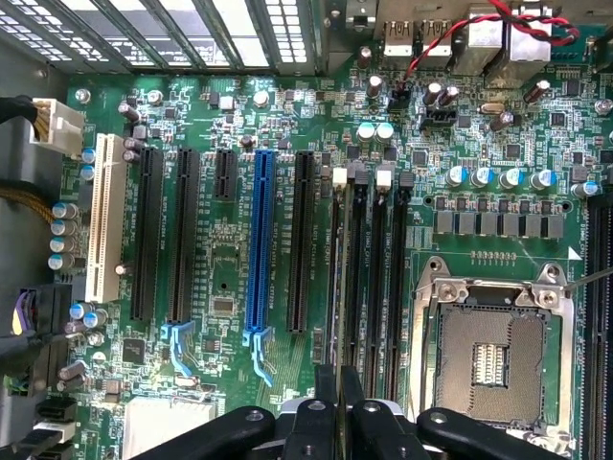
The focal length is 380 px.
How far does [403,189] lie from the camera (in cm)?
17.6

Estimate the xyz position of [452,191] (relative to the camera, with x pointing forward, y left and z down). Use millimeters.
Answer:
(190, -74, -22)

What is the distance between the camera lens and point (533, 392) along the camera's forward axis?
0.18m

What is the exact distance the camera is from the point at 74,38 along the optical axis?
0.17 meters

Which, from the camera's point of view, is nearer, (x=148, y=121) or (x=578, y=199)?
(x=578, y=199)

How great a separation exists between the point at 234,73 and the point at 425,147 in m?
0.11

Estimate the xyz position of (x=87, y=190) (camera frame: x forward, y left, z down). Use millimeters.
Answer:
(200, 117, -24)

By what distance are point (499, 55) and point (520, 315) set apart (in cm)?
12.3

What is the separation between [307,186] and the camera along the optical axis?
0.624 ft

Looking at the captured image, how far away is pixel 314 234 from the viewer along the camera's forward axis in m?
0.19

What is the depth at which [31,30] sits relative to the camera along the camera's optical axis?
0.17 m

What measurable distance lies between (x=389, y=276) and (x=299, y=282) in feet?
0.15

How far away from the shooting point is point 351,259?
19.0 centimetres

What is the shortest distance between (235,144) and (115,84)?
0.251ft

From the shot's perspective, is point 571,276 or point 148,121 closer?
point 571,276

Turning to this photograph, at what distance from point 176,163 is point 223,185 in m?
0.03

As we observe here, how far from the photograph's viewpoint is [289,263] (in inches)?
7.68

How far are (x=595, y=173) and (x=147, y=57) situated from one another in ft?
0.76

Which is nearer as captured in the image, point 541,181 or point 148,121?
point 541,181

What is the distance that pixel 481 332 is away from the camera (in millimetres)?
185

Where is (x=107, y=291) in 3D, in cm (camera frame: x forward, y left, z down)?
(19.1, 10.1, 2.9)
